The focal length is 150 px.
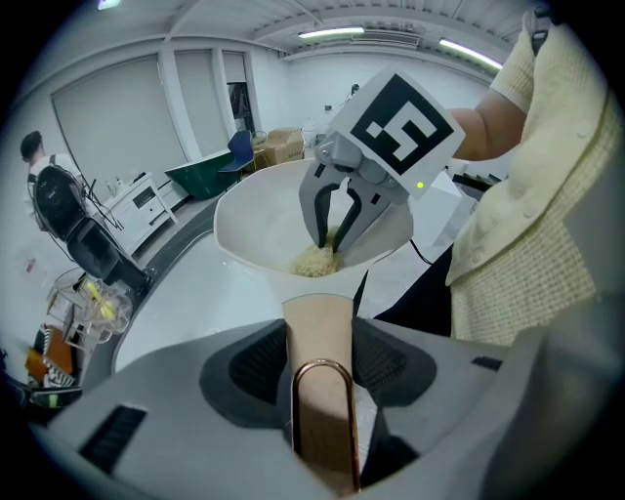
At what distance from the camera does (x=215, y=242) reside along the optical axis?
0.150 meters

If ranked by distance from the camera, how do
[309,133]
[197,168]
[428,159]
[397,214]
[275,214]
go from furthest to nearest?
[309,133], [197,168], [275,214], [397,214], [428,159]

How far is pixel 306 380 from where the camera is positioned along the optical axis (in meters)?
0.078

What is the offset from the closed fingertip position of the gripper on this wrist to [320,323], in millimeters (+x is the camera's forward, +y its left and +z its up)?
(-7, 4, -3)

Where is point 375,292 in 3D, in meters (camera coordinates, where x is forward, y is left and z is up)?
(0.952, -0.412, -0.308)

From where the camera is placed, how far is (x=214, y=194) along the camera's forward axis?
194.8 cm

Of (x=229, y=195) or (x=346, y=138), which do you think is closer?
(x=346, y=138)

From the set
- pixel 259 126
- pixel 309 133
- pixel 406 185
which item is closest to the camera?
pixel 406 185

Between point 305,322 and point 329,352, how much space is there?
0.028m

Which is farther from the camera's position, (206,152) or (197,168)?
(206,152)

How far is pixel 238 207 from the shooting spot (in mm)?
245

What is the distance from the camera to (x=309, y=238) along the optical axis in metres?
0.275

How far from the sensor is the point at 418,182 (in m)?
0.094

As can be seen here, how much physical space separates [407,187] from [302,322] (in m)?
0.134

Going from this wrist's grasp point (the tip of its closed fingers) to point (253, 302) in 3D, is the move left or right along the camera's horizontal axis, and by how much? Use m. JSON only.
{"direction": "left", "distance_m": 0.112}

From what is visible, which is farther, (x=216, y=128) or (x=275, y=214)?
(x=216, y=128)

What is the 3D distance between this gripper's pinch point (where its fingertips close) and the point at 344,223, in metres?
0.114

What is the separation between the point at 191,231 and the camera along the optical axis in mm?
317

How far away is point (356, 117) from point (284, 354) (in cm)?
17.7

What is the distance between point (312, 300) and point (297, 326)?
0.076ft

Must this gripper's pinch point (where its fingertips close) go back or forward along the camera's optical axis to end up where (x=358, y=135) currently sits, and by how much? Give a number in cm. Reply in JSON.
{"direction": "back", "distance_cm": 2.3}

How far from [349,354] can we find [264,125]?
4179 millimetres

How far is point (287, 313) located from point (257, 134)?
13.679ft

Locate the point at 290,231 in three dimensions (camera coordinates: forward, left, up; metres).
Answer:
(0.289, 0.050, 0.032)

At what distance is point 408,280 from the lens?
39.19 inches

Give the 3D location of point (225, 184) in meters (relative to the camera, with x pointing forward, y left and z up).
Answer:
(1.968, 1.398, 0.988)

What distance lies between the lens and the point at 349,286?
0.116 metres
